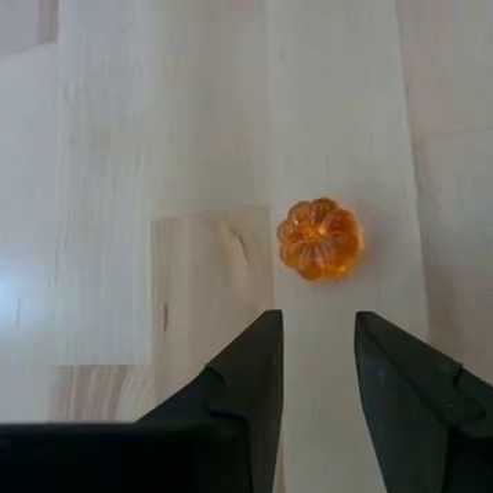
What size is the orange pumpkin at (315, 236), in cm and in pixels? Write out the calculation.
Real size ≈ 2.4 cm
Endpoints: (287, 215), (354, 265)
Size in the image = sqrt((354 - 287)^2 + (265 - 215)^2) = 84 px
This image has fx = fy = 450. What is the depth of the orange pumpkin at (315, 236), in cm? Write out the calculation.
Depth = focal length * real size / size in the image = 450 * 2.4 / 84 = 12.9 cm
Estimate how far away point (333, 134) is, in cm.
13.4
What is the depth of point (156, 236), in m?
0.150
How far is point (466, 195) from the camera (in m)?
0.120
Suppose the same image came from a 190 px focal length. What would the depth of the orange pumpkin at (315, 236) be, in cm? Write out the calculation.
Depth = focal length * real size / size in the image = 190 * 2.4 / 84 = 5.4 cm
